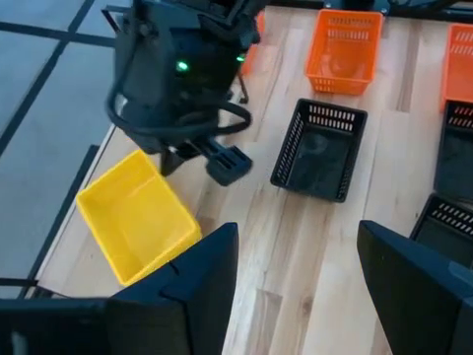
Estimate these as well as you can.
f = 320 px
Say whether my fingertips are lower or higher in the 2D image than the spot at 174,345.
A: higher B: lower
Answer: A
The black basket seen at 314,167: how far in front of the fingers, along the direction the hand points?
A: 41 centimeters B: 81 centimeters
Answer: A
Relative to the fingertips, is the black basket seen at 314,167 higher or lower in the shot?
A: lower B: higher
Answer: B
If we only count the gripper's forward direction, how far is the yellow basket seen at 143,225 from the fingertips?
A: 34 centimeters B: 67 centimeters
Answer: A
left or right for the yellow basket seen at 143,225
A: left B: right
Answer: A
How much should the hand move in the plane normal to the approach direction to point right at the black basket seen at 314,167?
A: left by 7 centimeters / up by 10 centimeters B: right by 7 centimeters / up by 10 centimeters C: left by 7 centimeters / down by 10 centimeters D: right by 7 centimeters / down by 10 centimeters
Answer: D
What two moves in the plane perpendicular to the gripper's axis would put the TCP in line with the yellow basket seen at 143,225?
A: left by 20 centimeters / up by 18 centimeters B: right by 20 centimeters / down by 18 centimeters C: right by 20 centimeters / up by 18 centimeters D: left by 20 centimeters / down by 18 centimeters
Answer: D
